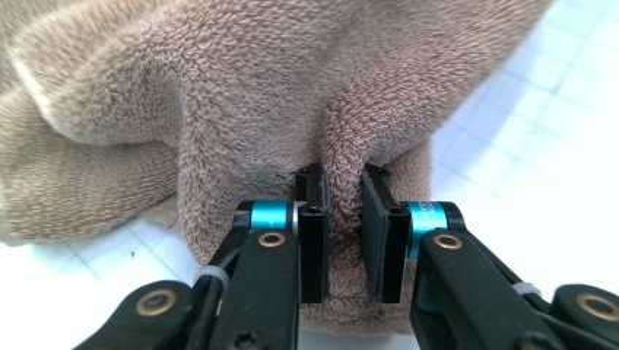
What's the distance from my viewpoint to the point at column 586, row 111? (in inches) 5.4 in
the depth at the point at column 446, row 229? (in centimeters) 7.4 cm
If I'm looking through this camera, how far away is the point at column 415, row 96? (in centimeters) 9.3 cm
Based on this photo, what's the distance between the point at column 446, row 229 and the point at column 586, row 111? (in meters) 0.116 m
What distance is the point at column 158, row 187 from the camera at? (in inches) 4.4 in
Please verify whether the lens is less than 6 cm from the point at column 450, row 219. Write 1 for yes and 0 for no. 0
